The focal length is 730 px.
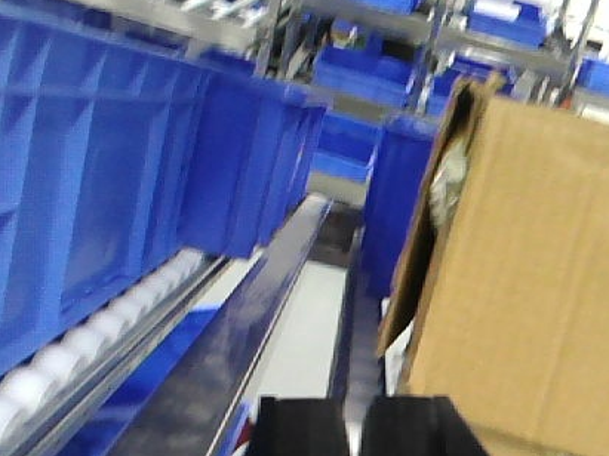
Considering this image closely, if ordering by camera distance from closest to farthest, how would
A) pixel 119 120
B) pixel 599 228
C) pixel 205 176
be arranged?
pixel 599 228
pixel 119 120
pixel 205 176

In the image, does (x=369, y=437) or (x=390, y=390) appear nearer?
(x=369, y=437)

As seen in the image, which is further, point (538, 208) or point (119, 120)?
point (119, 120)

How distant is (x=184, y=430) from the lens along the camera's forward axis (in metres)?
0.31

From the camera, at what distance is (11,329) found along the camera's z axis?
361 mm

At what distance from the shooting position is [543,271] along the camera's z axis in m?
0.34

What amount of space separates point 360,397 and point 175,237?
24.8 cm

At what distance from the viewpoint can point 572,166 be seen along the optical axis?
333mm

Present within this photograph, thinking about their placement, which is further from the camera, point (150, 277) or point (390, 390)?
point (150, 277)

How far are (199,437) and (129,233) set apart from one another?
0.770 feet

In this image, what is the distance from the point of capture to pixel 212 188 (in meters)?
0.66

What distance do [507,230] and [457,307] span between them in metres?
0.04

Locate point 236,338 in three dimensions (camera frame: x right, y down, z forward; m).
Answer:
(-0.039, 0.064, 0.427)

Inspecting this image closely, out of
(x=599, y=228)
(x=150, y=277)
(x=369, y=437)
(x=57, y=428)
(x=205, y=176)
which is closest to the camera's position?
(x=369, y=437)

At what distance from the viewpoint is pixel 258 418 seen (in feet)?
0.34

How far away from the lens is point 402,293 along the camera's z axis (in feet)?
1.25

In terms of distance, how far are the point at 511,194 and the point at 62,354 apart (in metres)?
0.25

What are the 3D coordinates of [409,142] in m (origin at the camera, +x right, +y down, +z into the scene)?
(0.092, -0.074, 0.639)

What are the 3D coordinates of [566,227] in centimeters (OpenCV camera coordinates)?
(12.2, 0.0, 33.6)

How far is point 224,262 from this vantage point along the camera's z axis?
73.9cm

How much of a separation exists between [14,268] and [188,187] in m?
0.31

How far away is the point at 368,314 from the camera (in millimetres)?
628

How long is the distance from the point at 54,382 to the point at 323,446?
0.31m
